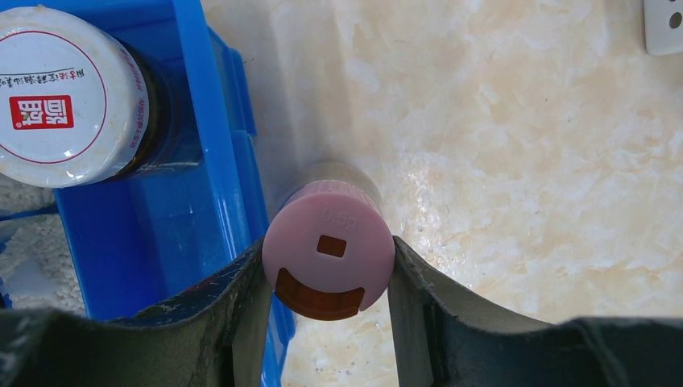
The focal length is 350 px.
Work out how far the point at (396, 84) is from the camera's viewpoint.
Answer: 21.9 cm
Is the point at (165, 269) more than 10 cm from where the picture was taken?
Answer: Yes
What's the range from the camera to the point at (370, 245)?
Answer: 11.7 cm
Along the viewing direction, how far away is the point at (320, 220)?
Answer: 11.6 cm
